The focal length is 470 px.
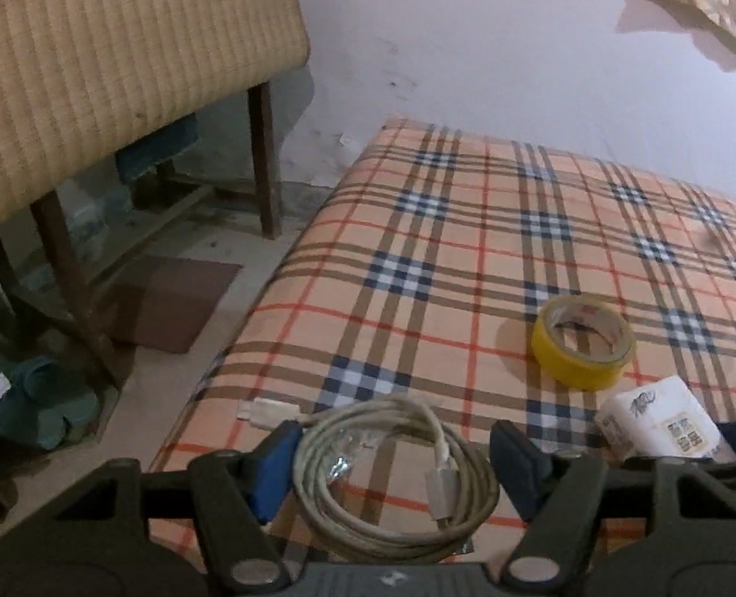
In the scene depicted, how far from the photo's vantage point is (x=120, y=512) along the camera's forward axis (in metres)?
0.070

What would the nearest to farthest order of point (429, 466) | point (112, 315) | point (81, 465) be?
point (429, 466) → point (81, 465) → point (112, 315)

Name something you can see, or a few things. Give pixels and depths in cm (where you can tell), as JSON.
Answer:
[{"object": "bed", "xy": [462, 246], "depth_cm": 33.4}, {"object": "white tissue pack", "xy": [659, 423], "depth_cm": 18.5}, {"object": "coiled white cable", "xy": [399, 480]}]

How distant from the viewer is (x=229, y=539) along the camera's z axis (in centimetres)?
6.7

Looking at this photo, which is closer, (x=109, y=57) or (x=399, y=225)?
(x=399, y=225)

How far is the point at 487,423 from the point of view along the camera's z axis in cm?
21.8

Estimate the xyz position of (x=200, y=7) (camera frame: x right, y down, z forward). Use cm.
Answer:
(-25.1, -42.7, 56.5)

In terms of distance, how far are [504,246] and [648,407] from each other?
0.571ft

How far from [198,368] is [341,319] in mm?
644

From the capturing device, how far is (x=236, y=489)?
8.5cm

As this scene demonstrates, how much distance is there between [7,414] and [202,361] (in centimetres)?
40.1

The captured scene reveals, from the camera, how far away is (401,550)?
11.1 cm

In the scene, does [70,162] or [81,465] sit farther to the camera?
[81,465]

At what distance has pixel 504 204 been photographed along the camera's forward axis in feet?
1.267

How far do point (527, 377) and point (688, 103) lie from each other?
90.9 centimetres

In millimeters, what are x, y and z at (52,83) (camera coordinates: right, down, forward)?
(-364, -250, 410)

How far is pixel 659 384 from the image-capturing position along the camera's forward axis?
0.663ft

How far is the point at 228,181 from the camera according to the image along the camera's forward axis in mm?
1157
